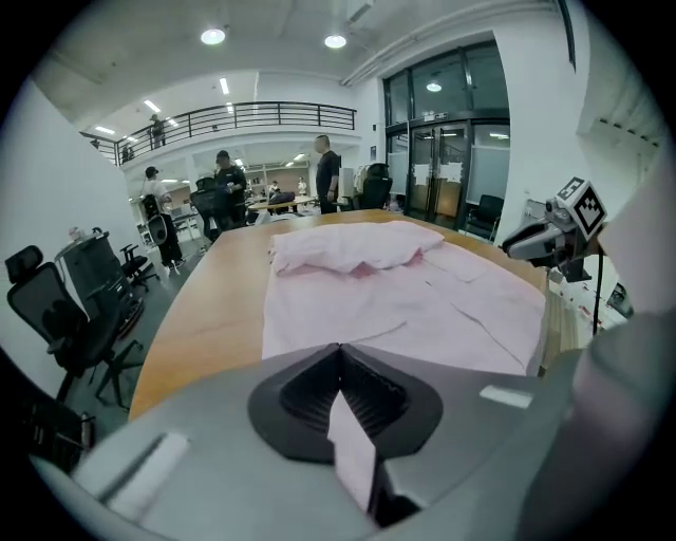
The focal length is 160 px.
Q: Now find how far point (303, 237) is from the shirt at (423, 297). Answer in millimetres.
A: 331
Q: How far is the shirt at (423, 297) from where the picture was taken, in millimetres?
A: 251
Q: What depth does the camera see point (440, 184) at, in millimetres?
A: 3199
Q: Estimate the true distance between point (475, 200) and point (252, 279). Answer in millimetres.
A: 4204
